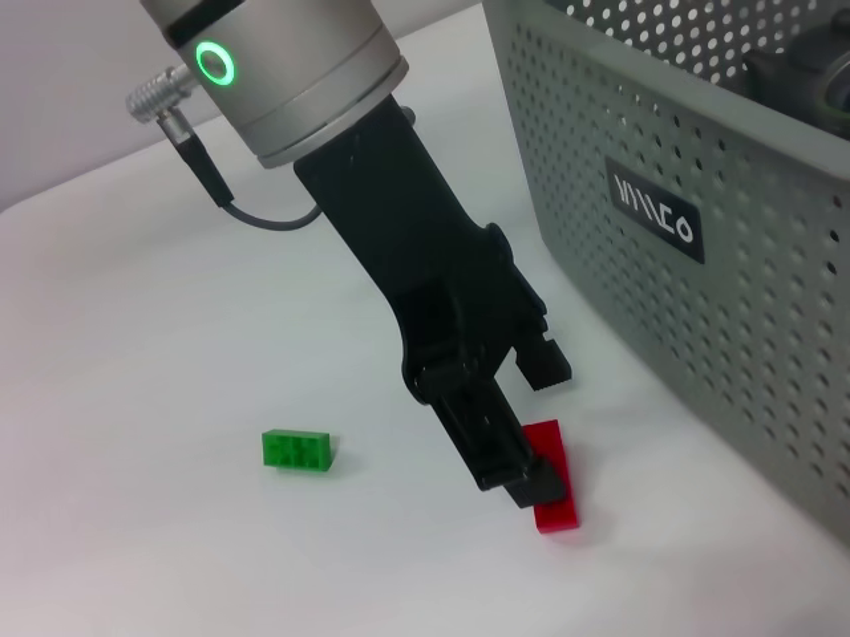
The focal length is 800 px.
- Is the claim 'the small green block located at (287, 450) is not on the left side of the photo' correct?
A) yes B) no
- B) no
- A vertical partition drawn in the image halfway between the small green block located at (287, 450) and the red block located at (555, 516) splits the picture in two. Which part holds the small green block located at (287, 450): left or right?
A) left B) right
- A) left
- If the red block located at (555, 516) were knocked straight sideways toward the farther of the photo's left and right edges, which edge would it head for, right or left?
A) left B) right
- A) left
